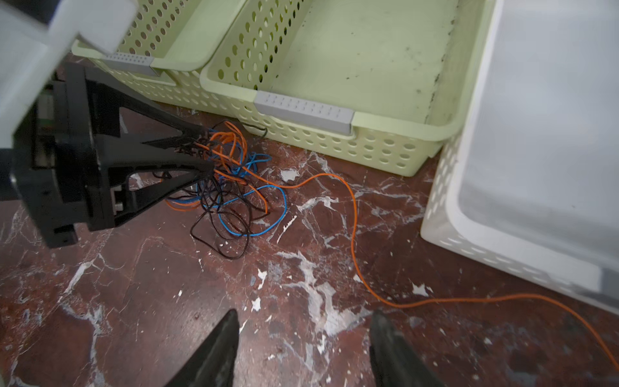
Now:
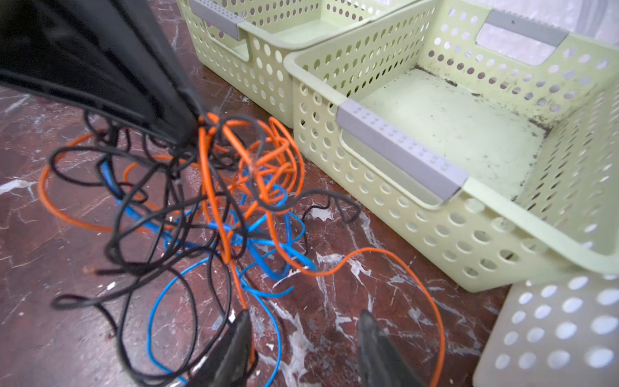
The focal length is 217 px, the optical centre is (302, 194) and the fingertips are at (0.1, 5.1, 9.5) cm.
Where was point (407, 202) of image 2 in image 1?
[338, 140]
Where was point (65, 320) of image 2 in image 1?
[167, 322]
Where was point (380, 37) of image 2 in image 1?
[264, 3]
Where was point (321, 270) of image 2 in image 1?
[304, 215]
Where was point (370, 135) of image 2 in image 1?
[283, 113]
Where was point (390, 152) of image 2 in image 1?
[302, 118]
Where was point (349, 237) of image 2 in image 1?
[315, 182]
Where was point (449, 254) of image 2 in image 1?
[383, 160]
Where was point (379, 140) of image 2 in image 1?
[290, 114]
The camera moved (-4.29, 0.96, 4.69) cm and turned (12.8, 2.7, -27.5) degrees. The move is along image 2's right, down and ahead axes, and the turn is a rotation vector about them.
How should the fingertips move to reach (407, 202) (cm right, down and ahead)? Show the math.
Same point in image 1: (338, 140)
Lens distortion: small
With the camera's turn undone = (338, 140) rotated by (-12.8, -2.7, 27.5) degrees = (336, 207)
Disparity in x = 336 − 407 = -71 px
Pixels from centre = 336 − 302 = 34 px
Depth = (focal length × move right − pixels from centre × move ahead) / disparity = (217 × (-4.29) − 34 × 4.69) / (-71) = (-930.93 − 159.46) / (-71) = -1090.39 / (-71) = 15.4 cm
Right of the camera = (x − centre x) × depth / focal length = (407 − 302) × 15.4 / 217 = 7.5 cm
Down from the camera = (y − centre y) × depth / focal length = (202 − 194) × 15.4 / 217 = 0.6 cm
Offset = (right, down, depth) − fingertips = (7.5, 0.6, 15.4) − (0.1, 5.1, 9.5) = (7.4, -4.5, 5.9) cm
Would closing now pinch that exact spot? no
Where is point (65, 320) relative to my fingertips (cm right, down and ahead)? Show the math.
Same point in image 1: (167, 322)
Lens distortion: small, but non-square pixels can throw off triangulation
Depth ≈ 13.6 cm
Right of the camera ≈ -14.9 cm
Down from the camera ≈ 7.3 cm
Offset = (right, down, depth) − fingertips = (-14.9, 7.3, 13.6) − (0.1, 5.1, 9.5) = (-15.0, 2.2, 4.1) cm
Would closing now pinch that exact spot? no
